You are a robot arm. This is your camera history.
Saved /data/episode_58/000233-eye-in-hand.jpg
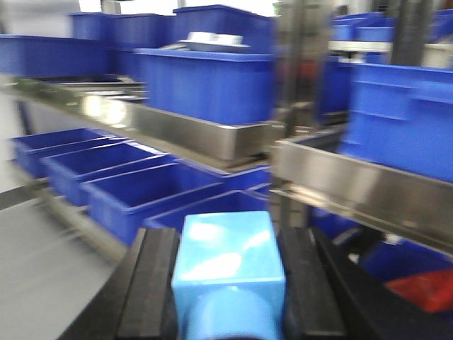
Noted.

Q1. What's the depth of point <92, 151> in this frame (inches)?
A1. Around 91.4 inches

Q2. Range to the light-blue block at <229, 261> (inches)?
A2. Around 3.8 inches

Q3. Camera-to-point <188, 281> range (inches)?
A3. Around 3.6 inches

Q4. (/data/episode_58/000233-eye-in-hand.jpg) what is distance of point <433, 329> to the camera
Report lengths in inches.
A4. Around 2.8 inches

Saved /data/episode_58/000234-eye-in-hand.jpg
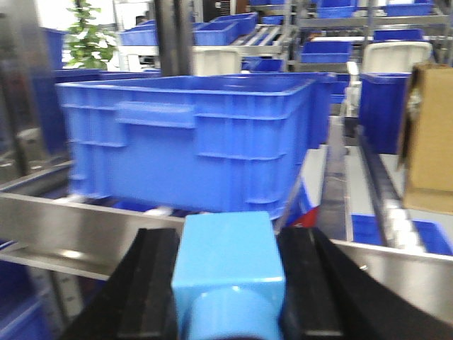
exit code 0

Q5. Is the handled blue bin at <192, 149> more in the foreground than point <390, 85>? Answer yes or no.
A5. Yes

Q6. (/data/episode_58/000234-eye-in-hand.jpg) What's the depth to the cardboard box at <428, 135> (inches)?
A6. Around 18.5 inches

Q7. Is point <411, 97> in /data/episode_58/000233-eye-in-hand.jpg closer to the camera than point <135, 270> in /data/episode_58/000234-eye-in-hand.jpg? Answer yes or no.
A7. No

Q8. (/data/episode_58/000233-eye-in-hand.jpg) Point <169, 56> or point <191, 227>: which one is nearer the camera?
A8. Point <191, 227>

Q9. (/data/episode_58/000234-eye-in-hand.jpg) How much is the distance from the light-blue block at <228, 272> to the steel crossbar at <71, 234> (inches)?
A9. Around 18.7 inches

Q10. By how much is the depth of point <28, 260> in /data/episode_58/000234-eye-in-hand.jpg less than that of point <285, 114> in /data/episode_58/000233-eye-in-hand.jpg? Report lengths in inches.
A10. 10.0 inches

